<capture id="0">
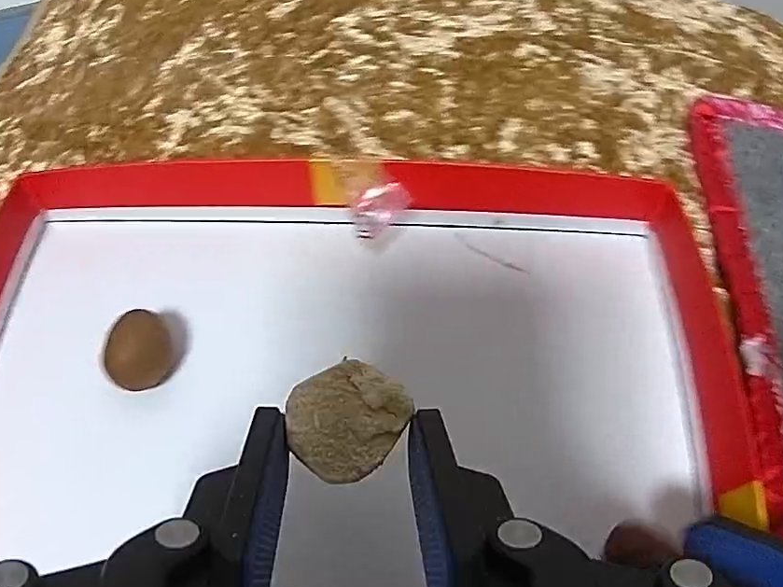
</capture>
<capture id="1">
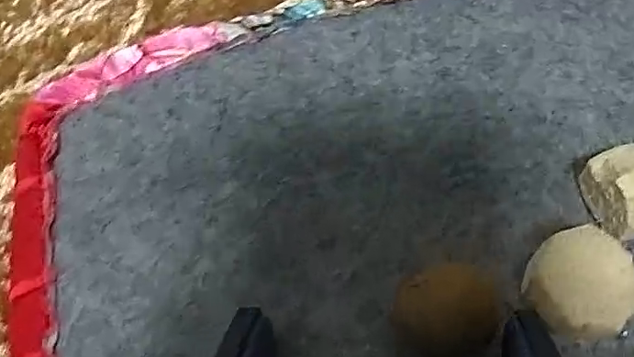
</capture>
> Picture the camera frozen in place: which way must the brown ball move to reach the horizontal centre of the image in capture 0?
right
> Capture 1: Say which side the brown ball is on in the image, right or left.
right
